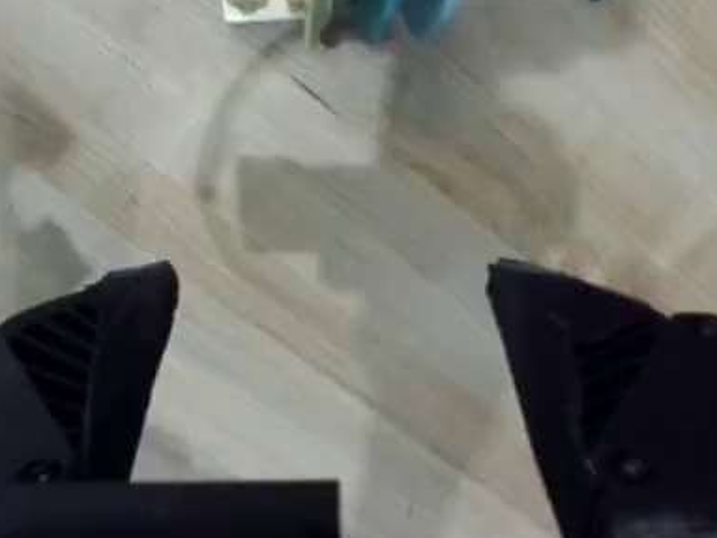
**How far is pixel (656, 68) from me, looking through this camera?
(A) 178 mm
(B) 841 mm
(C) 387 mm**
C

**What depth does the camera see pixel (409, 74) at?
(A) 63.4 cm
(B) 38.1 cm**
B

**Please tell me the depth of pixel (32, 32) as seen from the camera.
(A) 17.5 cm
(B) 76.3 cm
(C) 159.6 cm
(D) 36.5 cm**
D

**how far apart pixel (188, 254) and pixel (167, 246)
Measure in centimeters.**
1.3 cm.

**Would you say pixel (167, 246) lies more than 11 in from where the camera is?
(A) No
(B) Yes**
B

